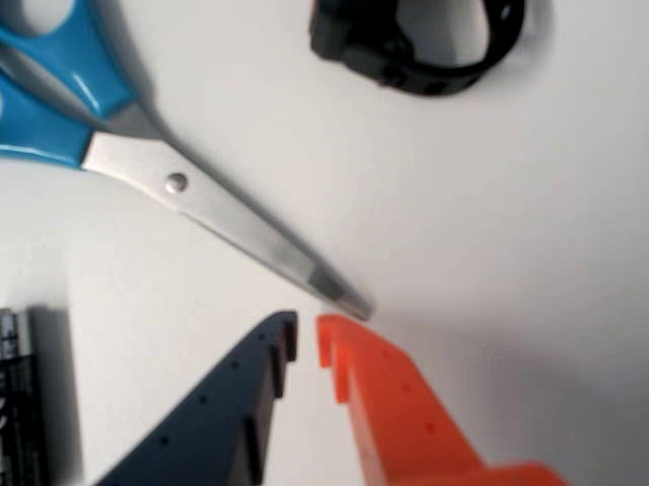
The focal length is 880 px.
- the point at x=77, y=216 depth value: 152mm
- depth reading for the point at x=174, y=278: 153mm
- spatial distance the point at x=120, y=419 to the point at x=77, y=216: 37mm
- distance camera to the point at x=480, y=58: 152mm
- the point at x=405, y=332 depth from viewpoint: 152mm
